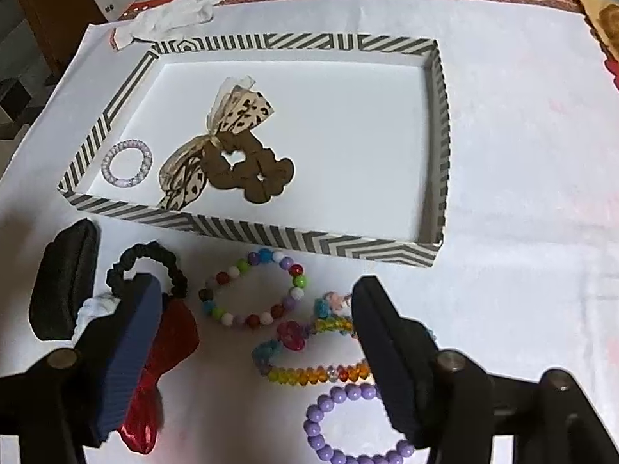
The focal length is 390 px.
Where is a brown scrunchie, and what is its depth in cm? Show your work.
Position in the image: (261, 175)
Opposite edges: (228, 189), (261, 143)
Size in pixels = sqrt((261 - 228)^2 + (189 - 143)^2) = 57 px
Actual size: about 4.7 cm
Depth = focal length * actual size / size in pixels = 390 * 4.7 / 57 = 32.2 cm
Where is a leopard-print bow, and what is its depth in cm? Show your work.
Position in the image: (239, 109)
Opposite edges: (164, 192), (254, 91)
Size in pixels = sqrt((254 - 164)^2 + (192 - 91)^2) = 135 px
Actual size: about 12.2 cm
Depth = focal length * actual size / size in pixels = 390 * 12.2 / 135 = 35.2 cm
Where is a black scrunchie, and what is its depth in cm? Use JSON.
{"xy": [150, 250], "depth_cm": 30.6}
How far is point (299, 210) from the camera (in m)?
0.305
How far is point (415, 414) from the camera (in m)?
0.064
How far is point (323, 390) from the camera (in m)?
0.221
